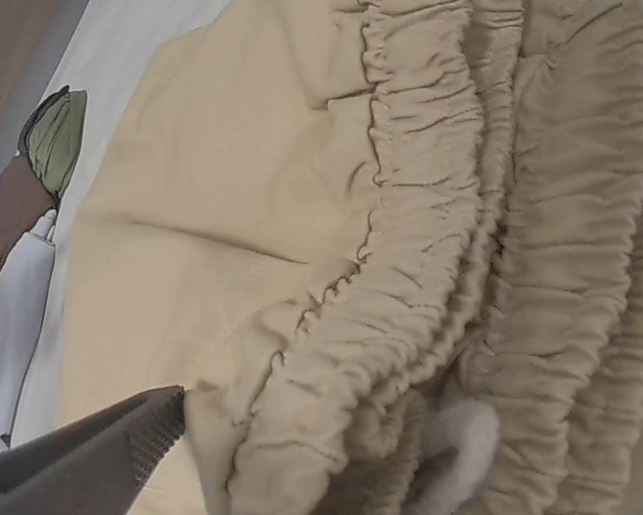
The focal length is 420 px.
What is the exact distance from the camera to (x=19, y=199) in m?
0.477

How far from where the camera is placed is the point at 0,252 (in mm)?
445

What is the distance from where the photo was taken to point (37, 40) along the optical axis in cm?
94.1

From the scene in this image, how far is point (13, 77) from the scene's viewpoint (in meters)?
0.896

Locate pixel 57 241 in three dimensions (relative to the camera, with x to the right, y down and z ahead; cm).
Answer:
(-28.5, -0.9, 42.3)

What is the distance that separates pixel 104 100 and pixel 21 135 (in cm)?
20.9

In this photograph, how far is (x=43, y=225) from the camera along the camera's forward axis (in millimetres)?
444

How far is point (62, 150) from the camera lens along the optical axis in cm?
47.0

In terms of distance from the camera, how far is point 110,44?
53.3cm

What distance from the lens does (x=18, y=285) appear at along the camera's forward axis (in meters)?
0.412

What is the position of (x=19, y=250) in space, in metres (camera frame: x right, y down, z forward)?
(-0.338, 0.003, 0.425)

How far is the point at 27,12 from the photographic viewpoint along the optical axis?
91.6 cm

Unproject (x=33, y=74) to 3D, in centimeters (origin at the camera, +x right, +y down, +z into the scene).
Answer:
(-78.0, -44.6, 94.0)
